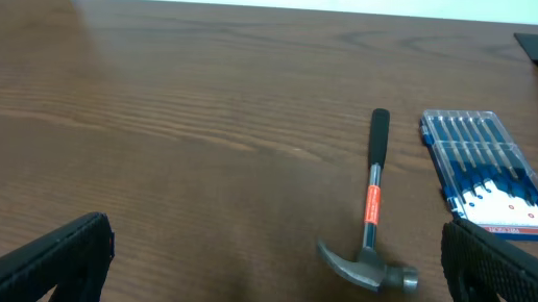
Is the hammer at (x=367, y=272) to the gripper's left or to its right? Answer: Right.
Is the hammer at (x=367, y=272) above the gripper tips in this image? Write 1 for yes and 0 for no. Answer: 0.
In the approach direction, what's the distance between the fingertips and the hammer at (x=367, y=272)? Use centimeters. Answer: Approx. 7.6 cm.
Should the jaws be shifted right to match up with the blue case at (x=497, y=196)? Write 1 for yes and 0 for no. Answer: 1
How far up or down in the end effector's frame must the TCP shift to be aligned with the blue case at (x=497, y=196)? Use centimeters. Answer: Down: 10.1 cm.
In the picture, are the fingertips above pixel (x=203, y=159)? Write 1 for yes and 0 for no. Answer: 0.
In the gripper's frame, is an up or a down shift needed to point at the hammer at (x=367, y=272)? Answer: Down.
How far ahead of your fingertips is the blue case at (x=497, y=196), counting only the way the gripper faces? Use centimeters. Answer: Approx. 13.8 cm.
